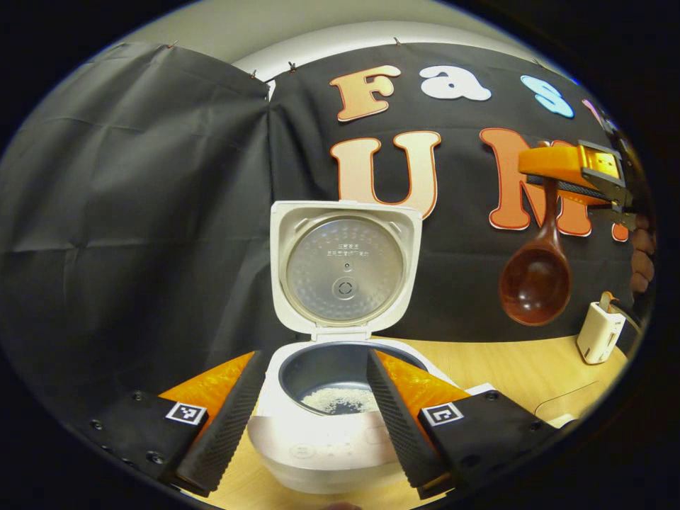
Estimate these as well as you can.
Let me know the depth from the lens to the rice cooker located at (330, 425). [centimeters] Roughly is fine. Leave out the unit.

13

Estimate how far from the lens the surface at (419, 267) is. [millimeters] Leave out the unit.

580

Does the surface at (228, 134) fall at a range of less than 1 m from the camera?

Yes

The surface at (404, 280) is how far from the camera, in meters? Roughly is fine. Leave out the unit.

0.37

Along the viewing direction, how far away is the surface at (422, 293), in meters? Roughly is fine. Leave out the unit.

0.59

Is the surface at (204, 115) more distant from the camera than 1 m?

No

